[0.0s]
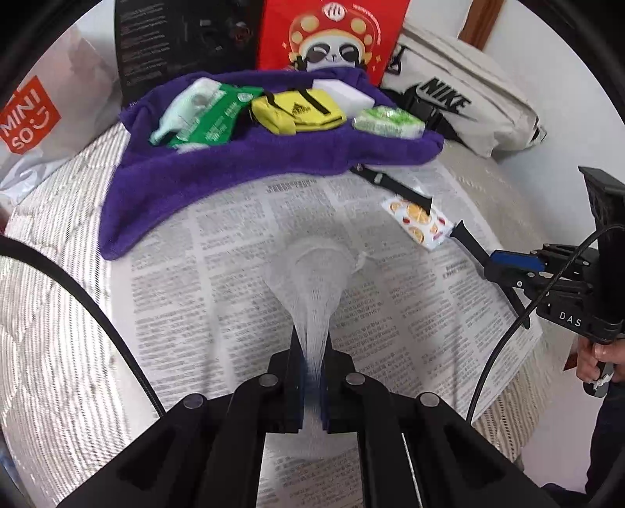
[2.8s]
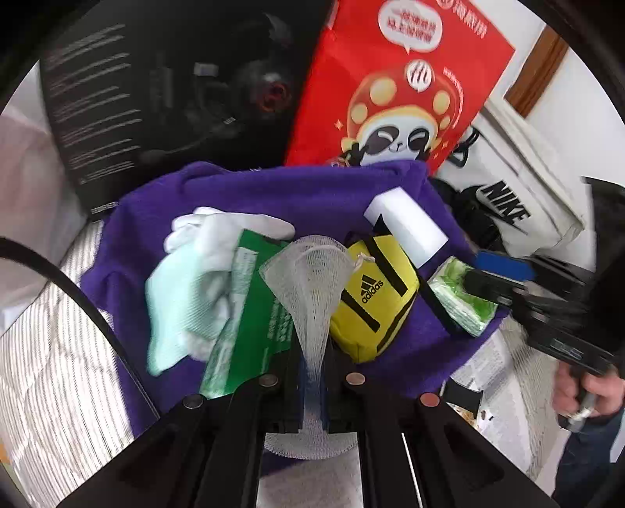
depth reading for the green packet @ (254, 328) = 13.7 cm
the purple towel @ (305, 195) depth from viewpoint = 22.3 cm
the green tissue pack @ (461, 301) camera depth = 18.7 cm
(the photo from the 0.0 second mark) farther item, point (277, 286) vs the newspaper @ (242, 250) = the newspaper @ (242, 250)
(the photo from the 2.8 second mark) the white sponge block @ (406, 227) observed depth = 21.1 cm
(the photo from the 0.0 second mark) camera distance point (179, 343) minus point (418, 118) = -20.1 cm
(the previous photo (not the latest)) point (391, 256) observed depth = 18.0 cm
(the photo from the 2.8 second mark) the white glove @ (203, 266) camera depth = 13.3 cm
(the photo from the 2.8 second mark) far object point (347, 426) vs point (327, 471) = point (327, 471)
